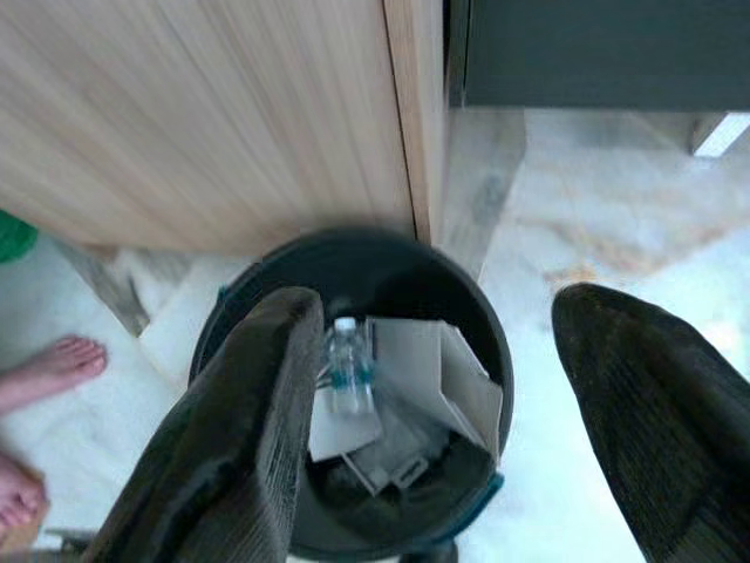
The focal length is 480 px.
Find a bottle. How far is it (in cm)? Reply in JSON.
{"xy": [349, 360], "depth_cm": 62.0}
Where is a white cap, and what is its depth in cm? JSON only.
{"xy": [345, 323], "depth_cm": 63.2}
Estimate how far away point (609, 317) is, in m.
0.079
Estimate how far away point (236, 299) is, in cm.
45.8
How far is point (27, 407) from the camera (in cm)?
77.1
